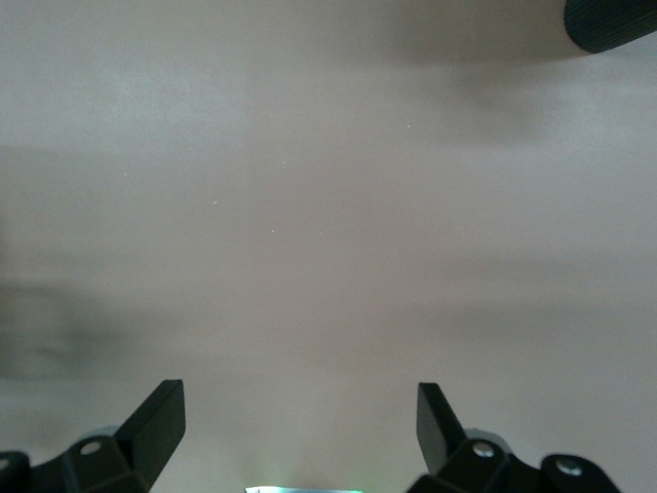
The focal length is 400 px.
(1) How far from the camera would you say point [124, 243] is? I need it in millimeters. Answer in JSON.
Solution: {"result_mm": 572}
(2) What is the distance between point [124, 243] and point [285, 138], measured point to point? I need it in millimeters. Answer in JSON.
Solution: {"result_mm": 280}
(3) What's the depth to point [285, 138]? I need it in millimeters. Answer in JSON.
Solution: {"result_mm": 535}
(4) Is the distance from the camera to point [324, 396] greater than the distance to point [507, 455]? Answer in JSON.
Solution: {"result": true}
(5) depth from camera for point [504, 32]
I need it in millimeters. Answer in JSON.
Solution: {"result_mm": 500}
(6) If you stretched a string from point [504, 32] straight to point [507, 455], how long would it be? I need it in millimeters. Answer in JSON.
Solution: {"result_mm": 541}
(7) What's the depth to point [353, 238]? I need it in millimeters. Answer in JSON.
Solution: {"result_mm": 561}
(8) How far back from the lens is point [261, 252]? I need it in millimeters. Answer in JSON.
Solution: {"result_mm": 569}
